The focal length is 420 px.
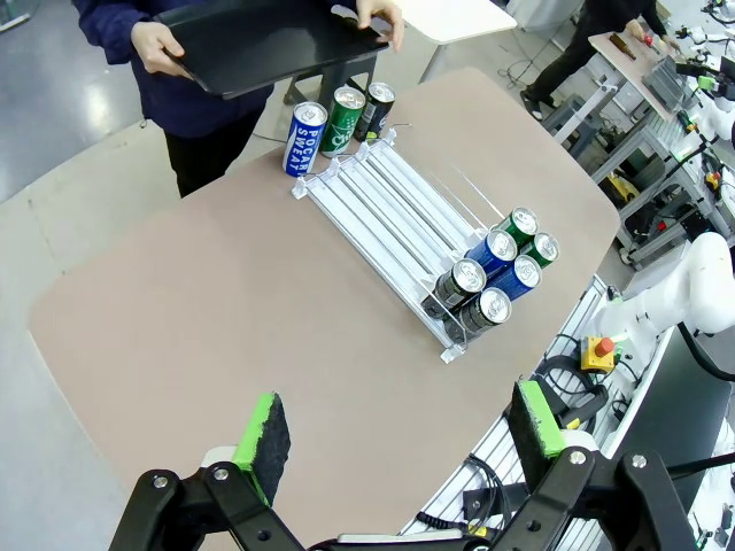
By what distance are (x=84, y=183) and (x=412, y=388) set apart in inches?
64.43

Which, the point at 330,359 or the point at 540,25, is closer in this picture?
the point at 330,359

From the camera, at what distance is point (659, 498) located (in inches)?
2.82

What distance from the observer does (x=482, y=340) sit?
2.225ft

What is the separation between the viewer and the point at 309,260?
0.64 m

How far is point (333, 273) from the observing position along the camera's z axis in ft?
2.11

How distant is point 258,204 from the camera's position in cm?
65.0

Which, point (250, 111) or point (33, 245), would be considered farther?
point (33, 245)

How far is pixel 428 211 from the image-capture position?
0.74 m

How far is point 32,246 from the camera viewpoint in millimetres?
1281

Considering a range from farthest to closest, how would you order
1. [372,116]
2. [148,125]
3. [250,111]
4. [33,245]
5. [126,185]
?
[148,125] → [126,185] → [33,245] → [250,111] → [372,116]

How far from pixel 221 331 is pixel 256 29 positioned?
0.49 metres

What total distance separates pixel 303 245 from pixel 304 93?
1.56 m

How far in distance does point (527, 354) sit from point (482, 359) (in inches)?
3.91

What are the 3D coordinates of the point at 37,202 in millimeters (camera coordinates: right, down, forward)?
(-1400, -333, 1350)

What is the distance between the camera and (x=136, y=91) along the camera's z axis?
1.73 meters

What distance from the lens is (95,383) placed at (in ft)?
1.54

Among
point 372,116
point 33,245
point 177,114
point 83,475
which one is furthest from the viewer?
point 33,245

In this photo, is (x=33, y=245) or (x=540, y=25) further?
(x=540, y=25)

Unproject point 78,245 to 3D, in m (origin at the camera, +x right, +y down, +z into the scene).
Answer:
(-1.129, -0.141, 1.356)

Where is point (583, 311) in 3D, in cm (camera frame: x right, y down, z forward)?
(56.4, 8.0, 97.5)

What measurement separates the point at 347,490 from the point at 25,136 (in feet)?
6.95

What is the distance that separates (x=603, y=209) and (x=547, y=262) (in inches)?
19.66
